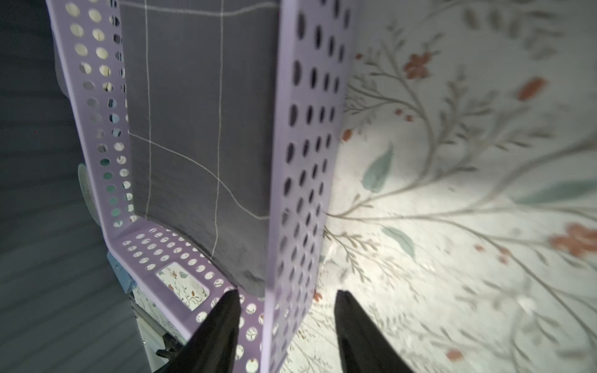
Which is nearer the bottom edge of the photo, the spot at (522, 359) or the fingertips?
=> The spot at (522, 359) is closer to the bottom edge than the fingertips.
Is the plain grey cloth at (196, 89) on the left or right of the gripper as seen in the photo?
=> Going by the photo, left.
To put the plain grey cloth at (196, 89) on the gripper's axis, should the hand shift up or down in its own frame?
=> It's up.
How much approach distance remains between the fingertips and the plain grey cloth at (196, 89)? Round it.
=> 8 cm in the pointing direction.
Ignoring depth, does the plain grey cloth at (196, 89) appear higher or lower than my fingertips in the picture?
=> In the picture, the plain grey cloth at (196, 89) appears higher than the fingertips.
